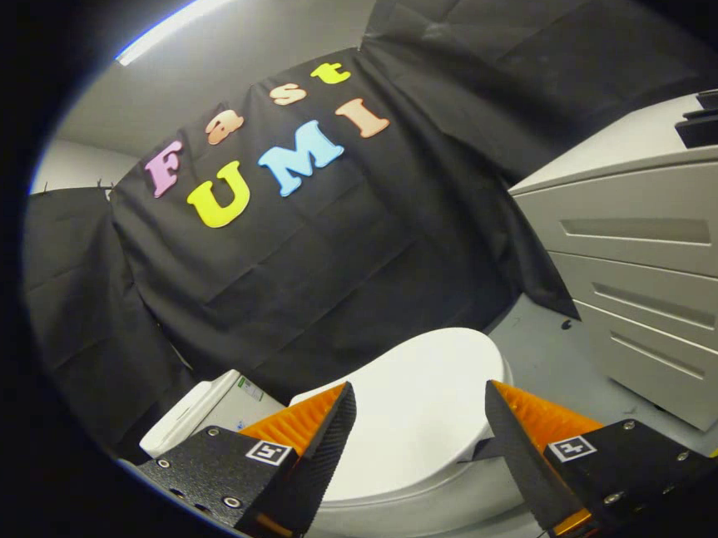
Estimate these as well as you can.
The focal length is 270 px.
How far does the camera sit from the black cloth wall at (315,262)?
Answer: 114.2 cm
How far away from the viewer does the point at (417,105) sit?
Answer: 108.7 cm
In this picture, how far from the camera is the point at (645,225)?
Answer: 12.7 cm
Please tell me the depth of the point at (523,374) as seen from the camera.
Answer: 62.8 cm
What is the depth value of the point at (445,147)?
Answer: 107.2 cm
